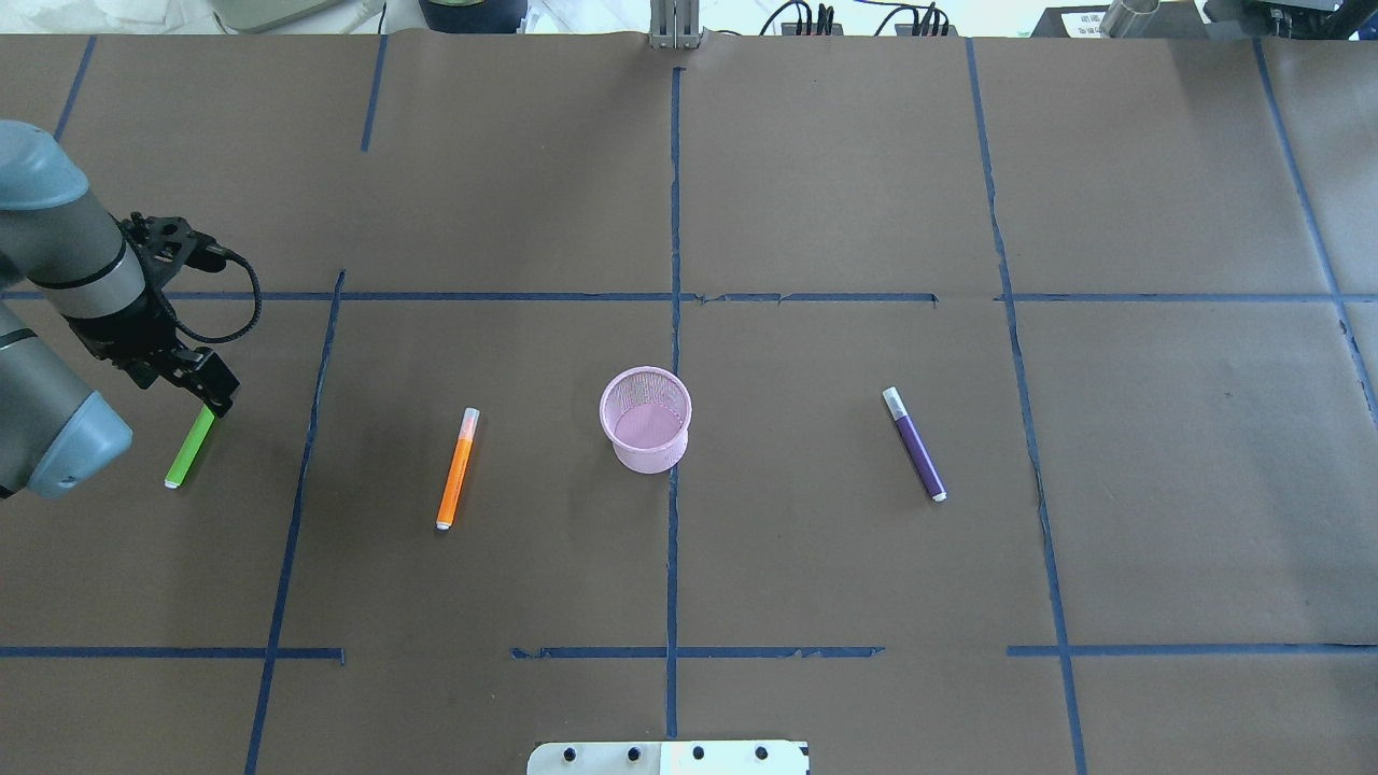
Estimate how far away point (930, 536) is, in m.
0.799
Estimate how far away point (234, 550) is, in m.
0.788
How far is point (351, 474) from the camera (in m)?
0.819
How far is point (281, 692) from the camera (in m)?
0.737
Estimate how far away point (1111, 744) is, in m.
0.732
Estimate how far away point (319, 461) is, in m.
0.821
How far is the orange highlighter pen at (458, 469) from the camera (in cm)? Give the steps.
Edges: (441, 530), (474, 408)
Physical size ~ 13.6 cm
Size in pixels = sqrt((474 - 441)**2 + (530 - 408)**2) = 126 px
Focal length ~ 750 px
Depth = focal length * physical size / size in pixels = 750 * 13.6 / 126 = 81.0 cm
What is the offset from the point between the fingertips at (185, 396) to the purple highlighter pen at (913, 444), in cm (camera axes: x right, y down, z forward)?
78.3, 5.2, 2.3
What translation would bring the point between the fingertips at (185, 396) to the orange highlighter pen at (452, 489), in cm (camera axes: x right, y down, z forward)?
28.5, 9.9, 0.0
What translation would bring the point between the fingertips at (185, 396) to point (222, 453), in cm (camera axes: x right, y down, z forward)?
2.6, 6.3, 2.0
